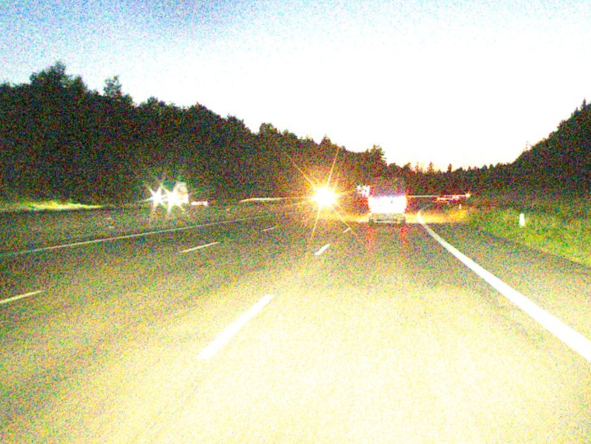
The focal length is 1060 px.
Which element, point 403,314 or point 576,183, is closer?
point 403,314

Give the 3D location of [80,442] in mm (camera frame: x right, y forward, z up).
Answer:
(-1353, 6904, -1329)

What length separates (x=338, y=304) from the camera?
51.5 feet

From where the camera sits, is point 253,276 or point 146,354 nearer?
point 146,354

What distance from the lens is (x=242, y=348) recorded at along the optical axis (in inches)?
430

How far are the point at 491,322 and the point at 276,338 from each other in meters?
3.20

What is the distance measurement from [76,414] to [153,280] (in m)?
11.9

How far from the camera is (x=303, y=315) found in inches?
552

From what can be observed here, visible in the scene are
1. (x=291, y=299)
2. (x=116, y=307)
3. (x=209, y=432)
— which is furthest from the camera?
(x=291, y=299)

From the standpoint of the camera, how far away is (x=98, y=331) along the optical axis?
12342 millimetres

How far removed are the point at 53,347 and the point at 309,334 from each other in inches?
113

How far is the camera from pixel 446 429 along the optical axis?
7233 millimetres

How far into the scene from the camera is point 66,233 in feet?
115

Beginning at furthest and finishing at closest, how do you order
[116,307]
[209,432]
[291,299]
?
1. [291,299]
2. [116,307]
3. [209,432]

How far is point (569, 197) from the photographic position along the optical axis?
55.9 m

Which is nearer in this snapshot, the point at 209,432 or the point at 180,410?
the point at 209,432

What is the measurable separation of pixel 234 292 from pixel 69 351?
6.92 meters

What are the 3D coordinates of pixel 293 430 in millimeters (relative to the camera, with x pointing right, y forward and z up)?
(-10, 7209, -1340)

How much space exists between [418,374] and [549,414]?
6.09ft

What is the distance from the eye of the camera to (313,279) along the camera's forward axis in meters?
20.0

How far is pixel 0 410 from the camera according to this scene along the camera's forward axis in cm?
791

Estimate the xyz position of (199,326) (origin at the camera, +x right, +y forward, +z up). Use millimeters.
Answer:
(-1150, 12934, -1193)

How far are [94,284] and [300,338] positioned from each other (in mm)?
7725
